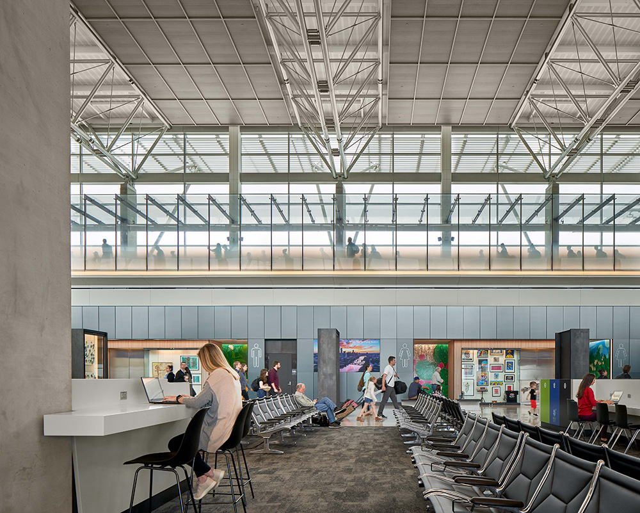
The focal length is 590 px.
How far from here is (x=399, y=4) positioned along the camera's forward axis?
14.1 meters

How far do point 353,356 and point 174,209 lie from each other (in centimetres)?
943

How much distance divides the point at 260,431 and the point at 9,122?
23.9 ft

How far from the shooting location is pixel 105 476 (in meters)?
5.06

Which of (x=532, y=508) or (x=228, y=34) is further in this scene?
(x=228, y=34)

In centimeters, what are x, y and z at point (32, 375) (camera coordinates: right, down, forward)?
(-198, 82, 407)

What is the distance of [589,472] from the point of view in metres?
3.38

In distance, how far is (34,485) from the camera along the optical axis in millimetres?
3982

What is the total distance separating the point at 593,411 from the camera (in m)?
11.0

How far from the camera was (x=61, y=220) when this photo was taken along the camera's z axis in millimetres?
4516

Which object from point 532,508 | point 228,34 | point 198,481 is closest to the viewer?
point 532,508

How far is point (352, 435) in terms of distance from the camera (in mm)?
12961

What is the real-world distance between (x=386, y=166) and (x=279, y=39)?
28.4 ft

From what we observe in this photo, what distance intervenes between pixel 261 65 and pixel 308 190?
6365 mm

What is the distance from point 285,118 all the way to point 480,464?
17592mm

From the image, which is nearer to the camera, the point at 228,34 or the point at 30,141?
the point at 30,141

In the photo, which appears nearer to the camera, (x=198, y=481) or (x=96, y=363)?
(x=198, y=481)

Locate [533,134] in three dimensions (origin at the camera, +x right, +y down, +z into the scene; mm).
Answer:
(7970, -4565, 22078)

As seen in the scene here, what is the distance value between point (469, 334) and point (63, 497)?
792 inches

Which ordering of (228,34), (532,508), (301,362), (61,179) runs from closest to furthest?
1. (532,508)
2. (61,179)
3. (228,34)
4. (301,362)

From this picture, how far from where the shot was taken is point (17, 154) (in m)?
4.04

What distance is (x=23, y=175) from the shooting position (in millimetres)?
4086

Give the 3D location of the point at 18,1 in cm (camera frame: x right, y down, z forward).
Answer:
(-212, -179, 415)
